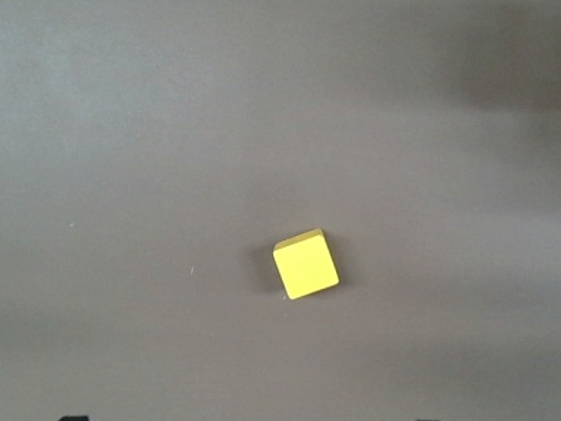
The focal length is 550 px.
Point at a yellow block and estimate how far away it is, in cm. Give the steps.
Position in the image: (305, 263)
Opposite edges: (296, 237), (314, 292)
Apparent size = √((314 − 296)² + (292 − 237)²) = 58 px
Actual size ≈ 5.4 cm
Distance from the camera = focal length × actual size / apparent size = 550 × 5.4 / 58 = 51.2 cm
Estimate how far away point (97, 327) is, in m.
0.573
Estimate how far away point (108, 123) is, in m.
0.544
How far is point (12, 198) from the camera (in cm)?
55.6
